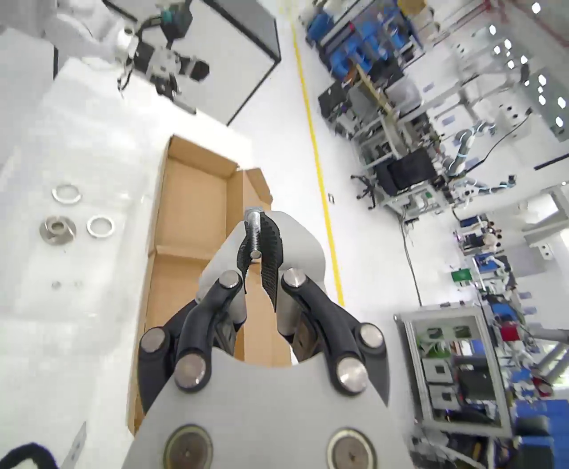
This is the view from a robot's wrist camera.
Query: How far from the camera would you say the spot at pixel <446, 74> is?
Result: Approximately 391.8 cm
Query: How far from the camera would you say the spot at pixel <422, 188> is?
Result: Approximately 318.8 cm
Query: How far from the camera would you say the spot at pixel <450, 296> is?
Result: Approximately 442.8 cm
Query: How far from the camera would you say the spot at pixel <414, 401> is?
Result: Approximately 232.3 cm
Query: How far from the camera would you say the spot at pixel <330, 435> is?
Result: Approximately 4.6 cm
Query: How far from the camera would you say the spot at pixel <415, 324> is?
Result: Approximately 257.1 cm
